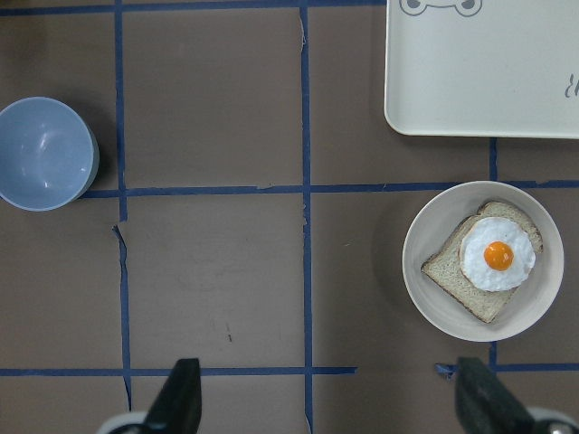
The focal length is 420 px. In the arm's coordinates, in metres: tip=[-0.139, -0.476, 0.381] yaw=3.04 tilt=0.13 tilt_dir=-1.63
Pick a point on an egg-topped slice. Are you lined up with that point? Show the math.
Egg-topped slice: pixel (498, 255)
Spot straight below the gripper: (306, 268)
Offset right in the picture ≈ 0.232 m
Offset up in the picture ≈ 0.014 m
Picture right, in the arm's axes = (cos(yaw), sin(yaw)) = (cos(3.04), sin(3.04)) = (-0.995, 0.101)
Picture up, in the arm's axes = (-sin(yaw), cos(yaw)) = (-0.101, -0.995)
Move = offset right × picture right + offset up × picture up = 0.232 × (-0.995, 0.101) + 0.014 × (-0.101, -0.995) = (-0.232, 0.010) m
New position = tip + move = (-0.139, -0.476) + (-0.232, 0.010) = (-0.371, -0.466) m
Length of the move = √((-0.232)² + 0.010²) = 0.232 m
Lined up (within 0.02 m)? 0.232 ≥ 0.02, so no
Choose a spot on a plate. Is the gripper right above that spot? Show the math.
Plate: pixel (457, 202)
Spot straight below the gripper: (306, 268)
Offset right in the picture ≈ 0.191 m
Offset up in the picture ≈ 0.079 m
Picture right, in the arm's axes = (cos(yaw), sin(yaw)) = (cos(3.04), sin(3.04)) = (-0.995, 0.101)
Picture up, in the arm's axes = (-sin(yaw), cos(yaw)) = (-0.101, -0.995)
Move = offset right × picture right + offset up × picture up = 0.191 × (-0.995, 0.101) + 0.079 × (-0.101, -0.995) = (-0.198, -0.059) m
New position = tip + move = (-0.139, -0.476) + (-0.198, -0.059) = (-0.337, -0.535) m
Length of the move = √((-0.198)² + (-0.059)²) = 0.207 m
Lined up (within 0.02 m)? 0.207 ≥ 0.02, so no
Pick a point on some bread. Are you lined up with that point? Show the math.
Bread: pixel (441, 267)
Spot straight below the gripper: (306, 268)
Offset right in the picture ≈ 0.167 m
Offset up in the picture ≈ 0.000 m
Picture right, in the arm's axes = (cos(yaw), sin(yaw)) = (cos(3.04), sin(3.04)) = (-0.995, 0.101)
Picture up, in the arm's axes = (-sin(yaw), cos(yaw)) = (-0.101, -0.995)
Move = offset right × picture right + offset up × picture up = 0.167 × (-0.995, 0.101) + 0.000 × (-0.101, -0.995) = (-0.166, 0.017) m
New position = tip + move = (-0.139, -0.476) + (-0.166, 0.017) = (-0.305, -0.459) m
Length of the move = √((-0.166)² + 0.017²) = 0.167 m
Lined up (within 0.02 m)? 0.167 ≥ 0.02, so no
